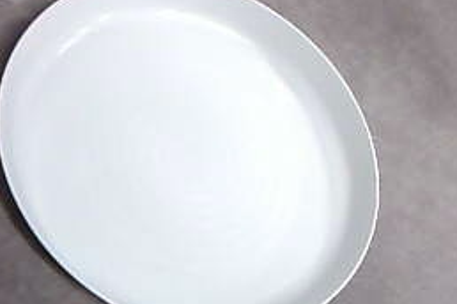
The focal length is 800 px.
| width of the plate (mm) | 187 |
